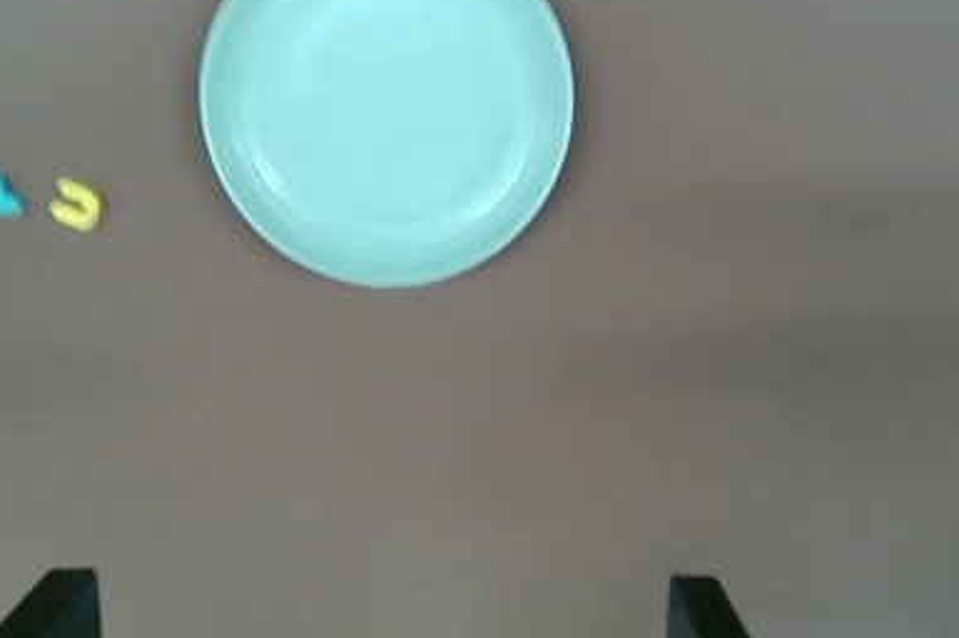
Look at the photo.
(1) State whether the green plate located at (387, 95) appears left or right of the gripper.
Solution: Left.
(2) the depth at the green plate?
Solution: ~0.530 m.
(3) Gripper frame: the green plate's up/down offset from the tool axis?
Solution: 0.099 m up.
